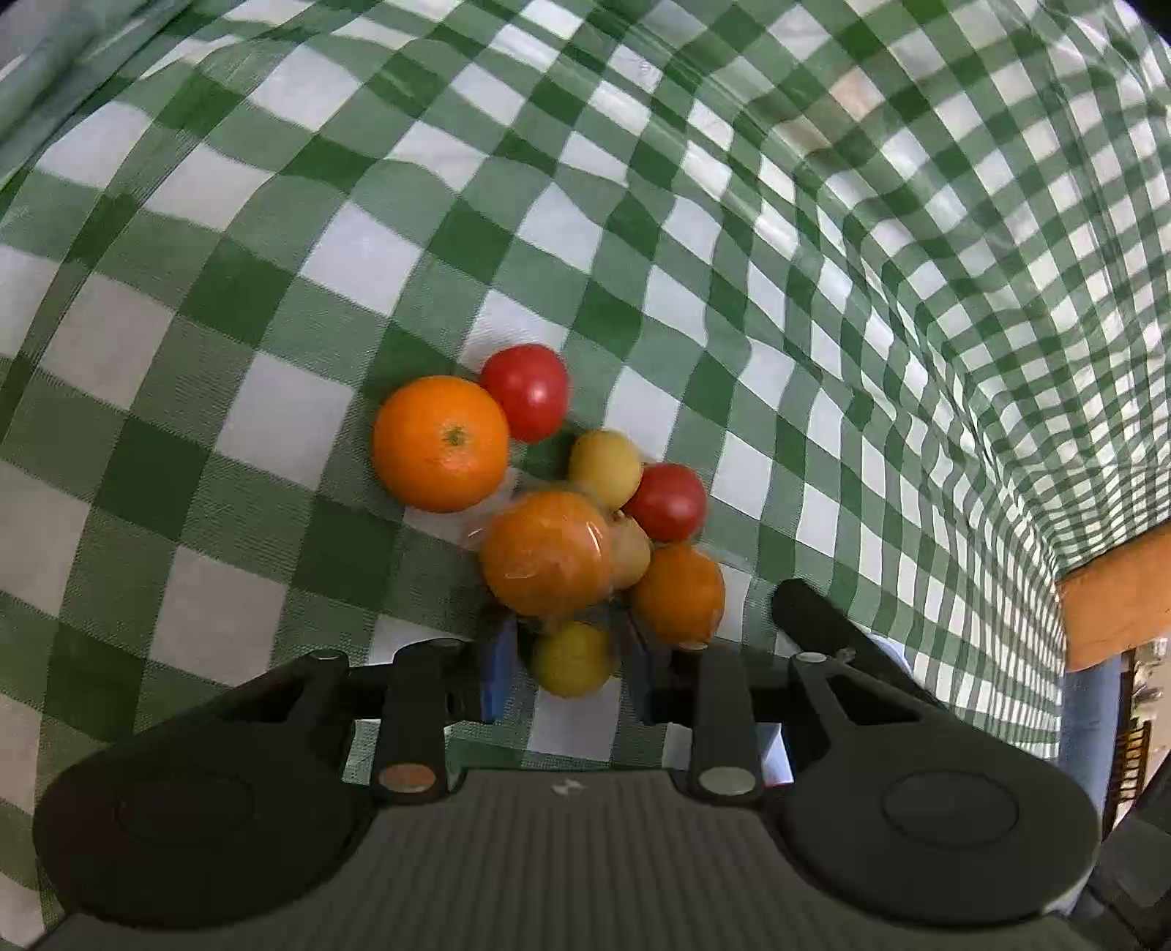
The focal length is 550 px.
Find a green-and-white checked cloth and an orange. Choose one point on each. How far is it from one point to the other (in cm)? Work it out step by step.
Green-and-white checked cloth: pixel (851, 255), depth ≈ 35.3 cm
Orange: pixel (440, 434), depth ≈ 13.8 cm
Gap across the image ≈ 30.0 cm
Depth gap = 35.3 - 13.8 = 21.5 cm
Total distance = √(gap across the image² + depth gap²) = √(30.0² + 21.5²) = 36.9 cm
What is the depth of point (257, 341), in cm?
13.4
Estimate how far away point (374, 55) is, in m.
0.161
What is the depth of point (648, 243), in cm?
23.2
